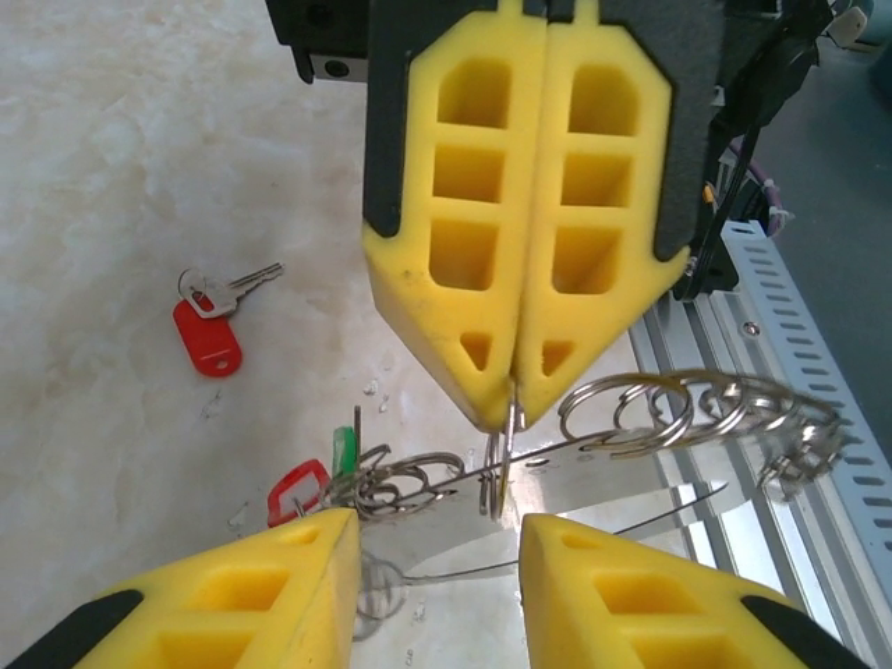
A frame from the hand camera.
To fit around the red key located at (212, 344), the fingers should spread 2 centimeters.
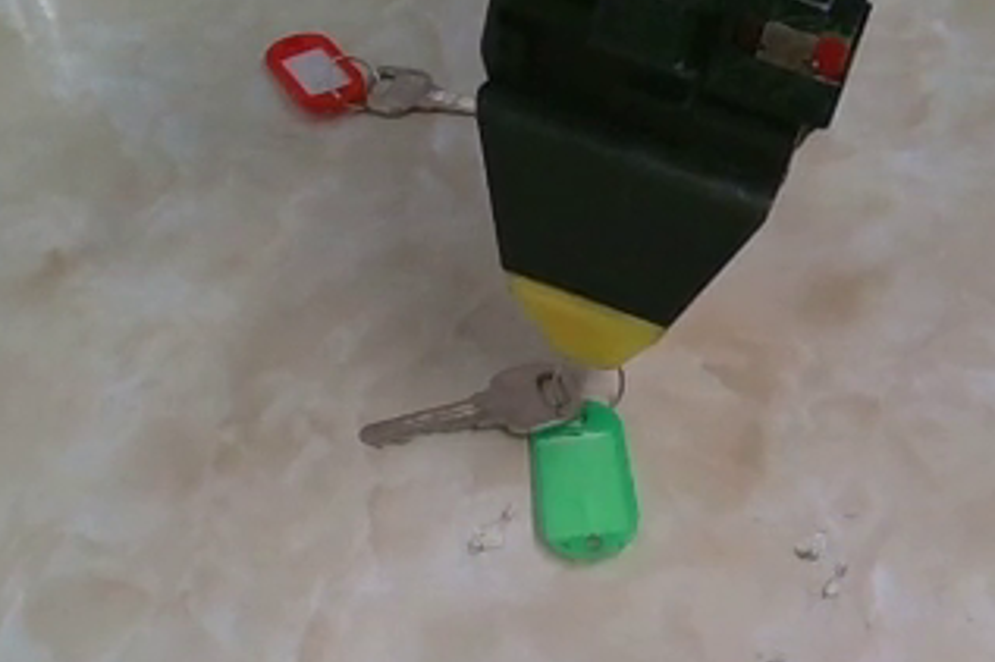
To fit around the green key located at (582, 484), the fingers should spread 2 centimeters.
